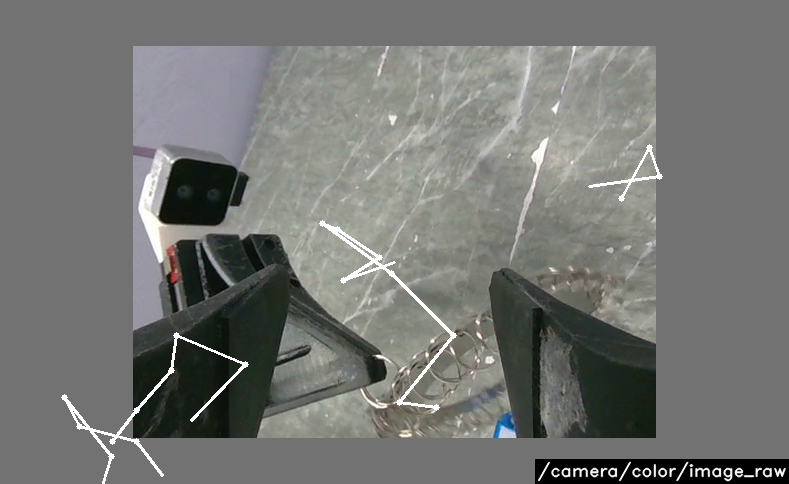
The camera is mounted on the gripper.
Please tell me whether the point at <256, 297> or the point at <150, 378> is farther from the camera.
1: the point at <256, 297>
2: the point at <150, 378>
1
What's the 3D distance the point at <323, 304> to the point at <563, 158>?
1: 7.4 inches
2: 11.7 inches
2
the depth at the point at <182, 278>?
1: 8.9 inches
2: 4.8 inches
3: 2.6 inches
1
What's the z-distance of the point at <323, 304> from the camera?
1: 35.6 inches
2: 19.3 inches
2
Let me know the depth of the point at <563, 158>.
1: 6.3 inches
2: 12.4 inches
2
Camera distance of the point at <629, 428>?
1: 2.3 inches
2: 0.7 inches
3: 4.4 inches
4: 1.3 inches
1
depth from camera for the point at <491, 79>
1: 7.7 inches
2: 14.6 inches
2
